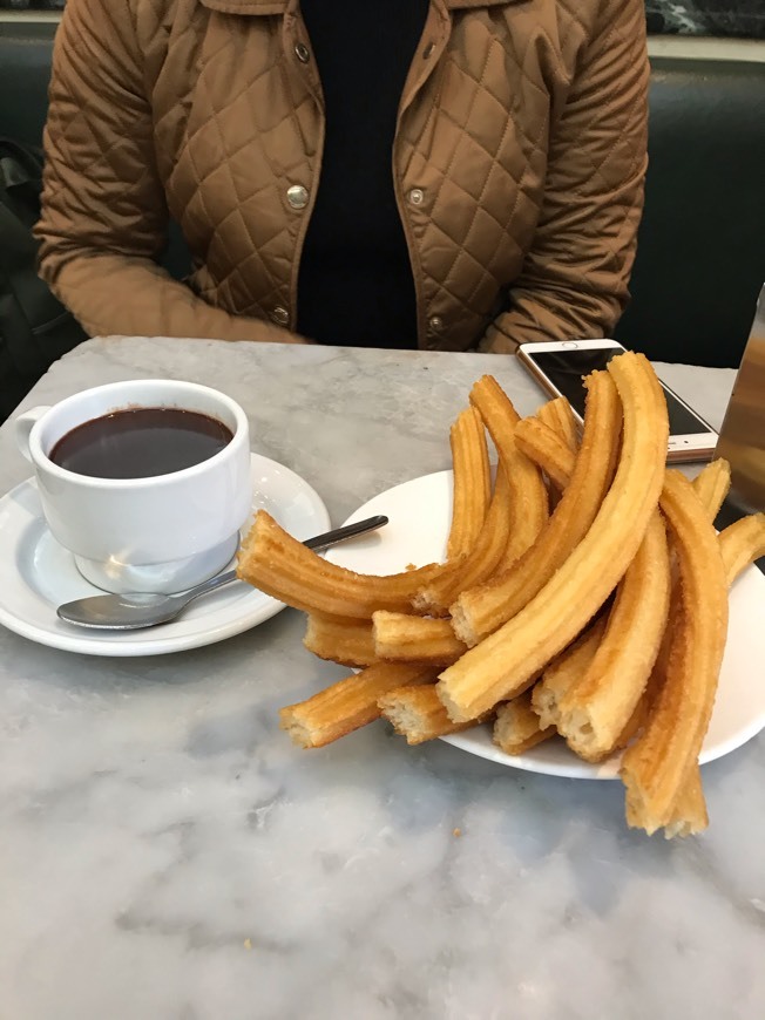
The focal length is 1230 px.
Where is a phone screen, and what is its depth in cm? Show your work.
Location: (594, 359)
Endpoints: (528, 352), (709, 427)
Size in the image = sqrt((709 - 528)**2 + (427 - 352)**2) = 196 px
True size ~ 10.6 cm
Depth = focal length * true size / size in the image = 1230 * 10.6 / 196 = 66.5 cm
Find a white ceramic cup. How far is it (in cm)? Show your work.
Location: (142, 508)
Endpoints: (15, 428), (238, 538)
Size in the image = sqrt((238 - 15)**2 + (538 - 428)**2) = 249 px
True size ~ 9.6 cm
Depth = focal length * true size / size in the image = 1230 * 9.6 / 249 = 47.4 cm
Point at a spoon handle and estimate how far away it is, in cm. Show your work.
Location: (310, 544)
Endpoints: (174, 596), (387, 518)
Size in the image = sqrt((387 - 174)**2 + (596 - 518)**2) = 227 px
True size ~ 9.2 cm
Depth = focal length * true size / size in the image = 1230 * 9.2 / 227 = 49.9 cm
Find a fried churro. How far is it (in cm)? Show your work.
Location: (684, 665)
Endpoints: (649, 834), (688, 482)
Size in the image = sqrt((688 - 649)**2 + (834 - 482)**2) = 354 px
True size ~ 11.7 cm
Depth = focal length * true size / size in the image = 1230 * 11.7 / 354 = 40.7 cm
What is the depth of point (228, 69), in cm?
75.0
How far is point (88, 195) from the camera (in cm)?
82.2
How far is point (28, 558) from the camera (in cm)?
50.7
